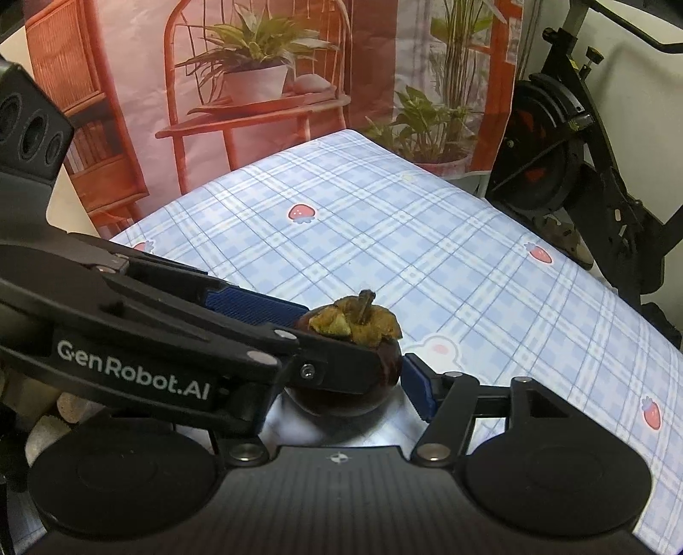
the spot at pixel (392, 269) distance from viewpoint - 229mm
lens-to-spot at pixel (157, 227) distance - 274mm
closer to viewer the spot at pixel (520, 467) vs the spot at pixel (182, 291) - The spot at pixel (520, 467)
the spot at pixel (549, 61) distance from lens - 614mm
